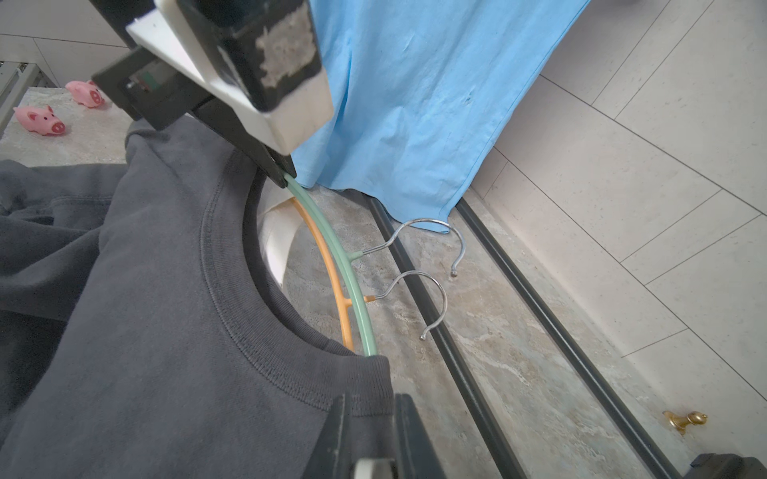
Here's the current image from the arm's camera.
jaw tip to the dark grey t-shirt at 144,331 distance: 121 mm
